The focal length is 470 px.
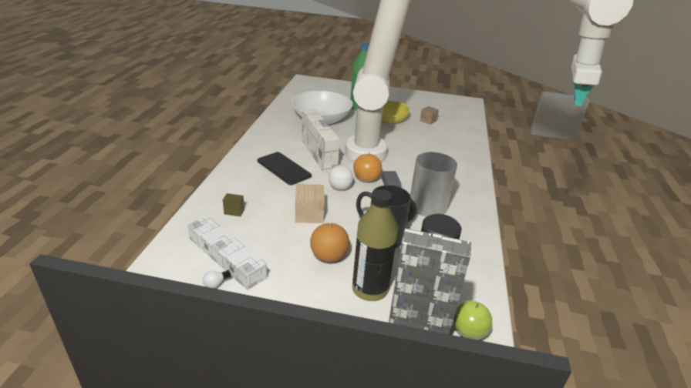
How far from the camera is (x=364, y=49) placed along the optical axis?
1358mm

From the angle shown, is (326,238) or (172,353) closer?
(172,353)

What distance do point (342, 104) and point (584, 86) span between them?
0.651 metres

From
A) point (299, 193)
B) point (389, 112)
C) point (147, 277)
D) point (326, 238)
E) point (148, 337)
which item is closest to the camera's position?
point (147, 277)

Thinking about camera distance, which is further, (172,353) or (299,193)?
(299,193)

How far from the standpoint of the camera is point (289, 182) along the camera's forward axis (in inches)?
42.12

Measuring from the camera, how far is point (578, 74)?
3.258ft

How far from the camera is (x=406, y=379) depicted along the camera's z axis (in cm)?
58.9

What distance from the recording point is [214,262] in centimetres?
84.6

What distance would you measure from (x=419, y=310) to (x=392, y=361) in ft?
0.444

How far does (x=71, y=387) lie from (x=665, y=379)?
1.841 metres

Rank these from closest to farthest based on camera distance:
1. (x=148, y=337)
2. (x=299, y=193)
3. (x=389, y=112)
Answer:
(x=148, y=337), (x=299, y=193), (x=389, y=112)

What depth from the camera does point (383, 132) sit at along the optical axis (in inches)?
52.50

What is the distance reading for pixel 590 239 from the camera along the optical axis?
210.8cm

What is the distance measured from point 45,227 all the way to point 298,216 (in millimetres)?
1529

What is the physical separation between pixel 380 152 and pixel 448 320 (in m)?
0.561

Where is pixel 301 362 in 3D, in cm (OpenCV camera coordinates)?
(-5.7, 22.2, 61.3)

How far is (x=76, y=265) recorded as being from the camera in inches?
24.22

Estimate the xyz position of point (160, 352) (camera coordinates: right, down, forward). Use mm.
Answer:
(-263, 225, 664)

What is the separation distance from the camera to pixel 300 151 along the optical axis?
3.970 feet

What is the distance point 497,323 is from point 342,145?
2.115ft

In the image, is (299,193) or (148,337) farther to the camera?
(299,193)

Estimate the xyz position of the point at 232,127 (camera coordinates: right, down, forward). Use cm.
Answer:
(-68.1, -40.2, 281.8)
